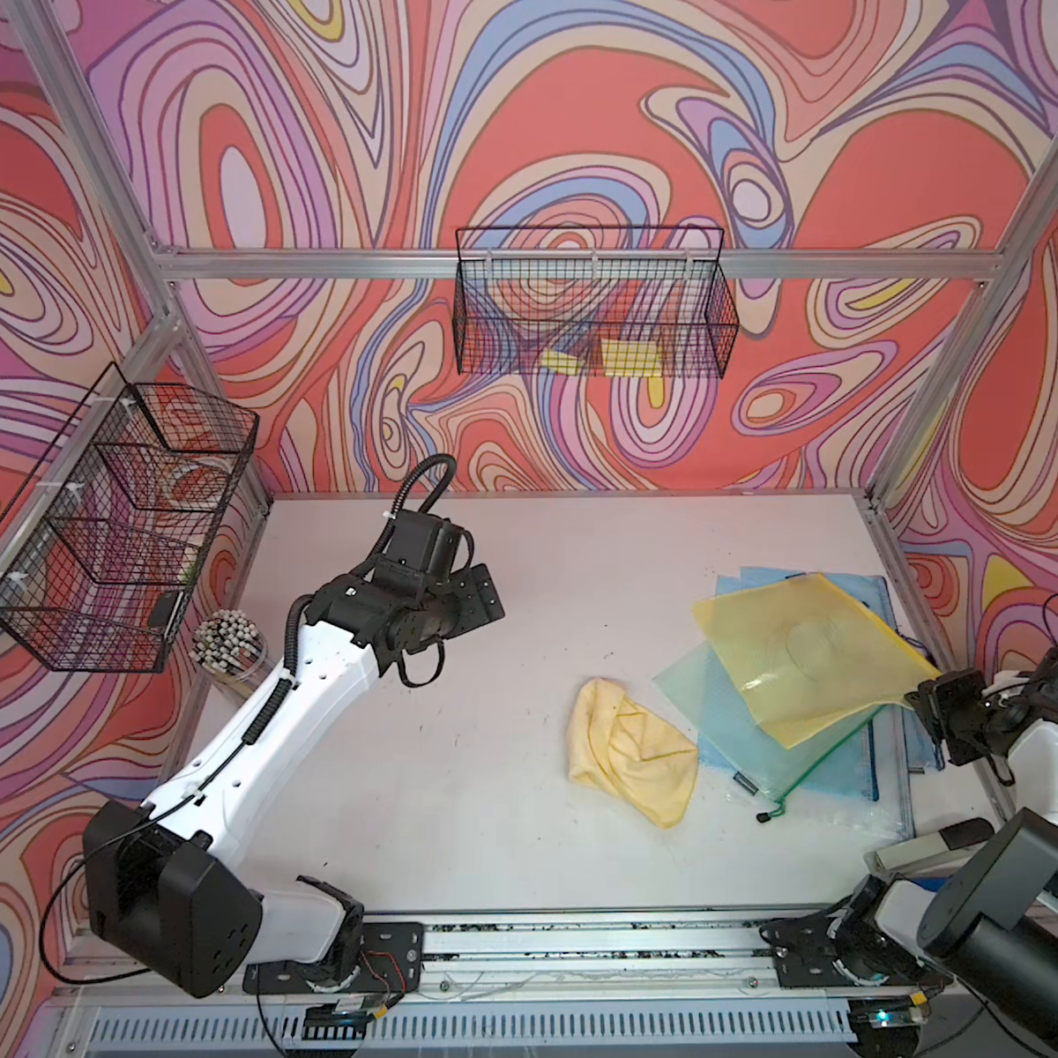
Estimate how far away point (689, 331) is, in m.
1.028
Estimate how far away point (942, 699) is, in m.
0.751
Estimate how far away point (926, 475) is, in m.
1.130
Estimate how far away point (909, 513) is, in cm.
118.5
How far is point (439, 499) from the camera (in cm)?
69.3
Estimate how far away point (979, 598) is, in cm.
98.9
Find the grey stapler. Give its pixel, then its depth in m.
(946, 845), 0.786 m
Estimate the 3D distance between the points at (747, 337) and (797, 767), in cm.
65.6
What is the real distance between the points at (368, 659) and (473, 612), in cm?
20.0
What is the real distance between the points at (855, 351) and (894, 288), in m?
0.107
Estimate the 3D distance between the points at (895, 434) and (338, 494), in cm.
104.9
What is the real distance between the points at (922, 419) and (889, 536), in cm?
22.8
